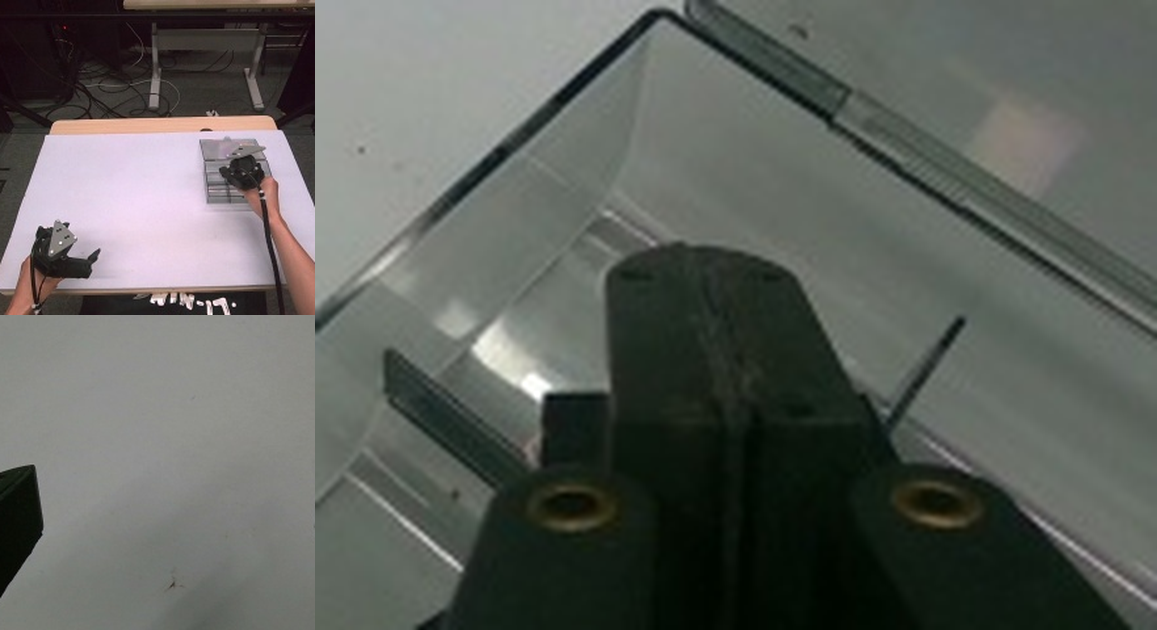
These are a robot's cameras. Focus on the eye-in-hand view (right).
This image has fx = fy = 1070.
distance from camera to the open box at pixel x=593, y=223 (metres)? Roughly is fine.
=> Estimated at 0.18m.
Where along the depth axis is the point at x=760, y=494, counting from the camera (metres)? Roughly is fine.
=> Maybe 0.08m.
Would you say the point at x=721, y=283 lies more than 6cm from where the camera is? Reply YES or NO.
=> YES
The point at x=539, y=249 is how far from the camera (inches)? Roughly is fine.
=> It's 7in away.
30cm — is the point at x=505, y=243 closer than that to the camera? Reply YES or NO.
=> YES
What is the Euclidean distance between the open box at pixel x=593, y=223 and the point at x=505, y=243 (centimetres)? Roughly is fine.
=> roughly 3cm
